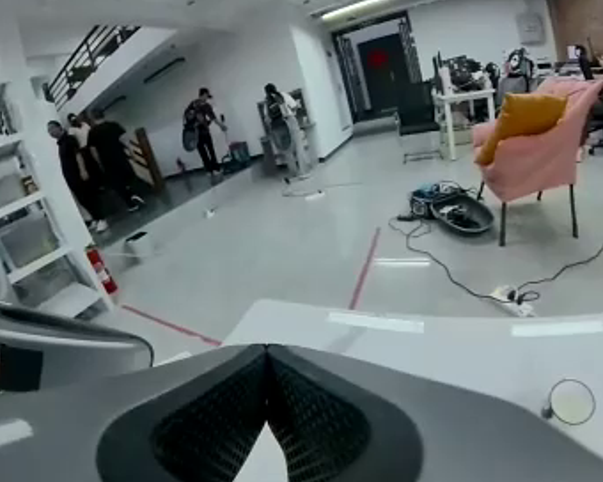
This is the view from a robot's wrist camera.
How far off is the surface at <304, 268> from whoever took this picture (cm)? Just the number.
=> 174.8
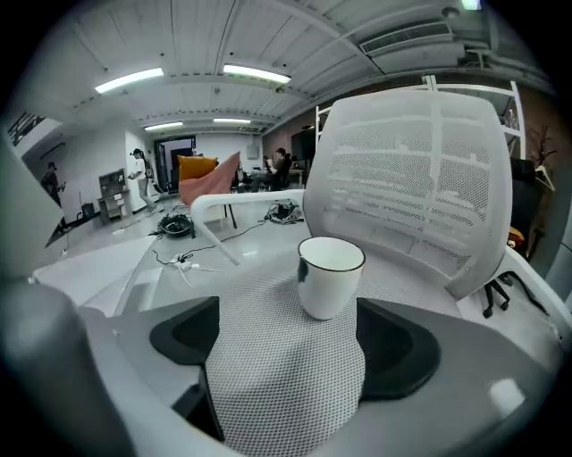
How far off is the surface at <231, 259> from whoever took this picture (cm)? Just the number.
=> 29.5
